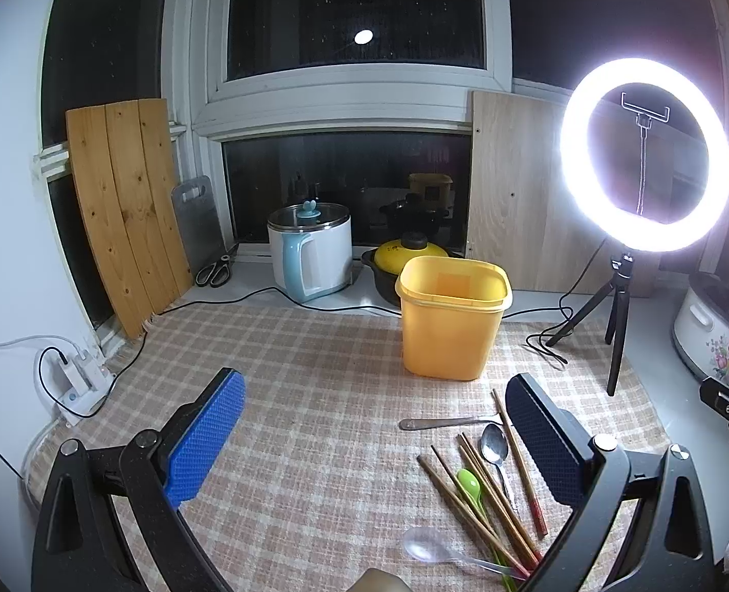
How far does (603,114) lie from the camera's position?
17.20 inches

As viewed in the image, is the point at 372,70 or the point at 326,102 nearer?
the point at 372,70

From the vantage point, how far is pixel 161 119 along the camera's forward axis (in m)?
0.487

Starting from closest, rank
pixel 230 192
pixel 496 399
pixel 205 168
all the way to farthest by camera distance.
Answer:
pixel 496 399, pixel 205 168, pixel 230 192

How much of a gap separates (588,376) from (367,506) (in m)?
0.380

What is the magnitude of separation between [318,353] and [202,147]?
1.893 ft

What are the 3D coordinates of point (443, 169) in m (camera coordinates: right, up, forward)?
(0.175, 0.283, 0.651)

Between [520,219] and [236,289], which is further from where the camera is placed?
[236,289]

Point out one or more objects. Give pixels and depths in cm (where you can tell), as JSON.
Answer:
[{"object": "metal spoon", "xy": [493, 444], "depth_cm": 32.0}, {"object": "green spoon", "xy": [469, 484], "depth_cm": 27.9}, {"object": "checked cloth", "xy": [288, 370], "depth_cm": 44.6}, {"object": "clear spoon", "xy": [422, 549]}]

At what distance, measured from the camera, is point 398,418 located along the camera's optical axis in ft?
1.221

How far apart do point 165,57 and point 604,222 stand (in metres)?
0.932

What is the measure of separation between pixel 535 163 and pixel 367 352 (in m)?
0.482

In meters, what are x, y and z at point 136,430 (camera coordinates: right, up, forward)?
(-0.315, -0.189, 0.323)

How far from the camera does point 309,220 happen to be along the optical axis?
0.587m

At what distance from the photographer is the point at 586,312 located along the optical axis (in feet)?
1.320

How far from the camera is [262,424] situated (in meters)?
0.361

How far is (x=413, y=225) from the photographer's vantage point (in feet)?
2.415

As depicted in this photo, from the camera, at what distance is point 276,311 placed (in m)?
0.578
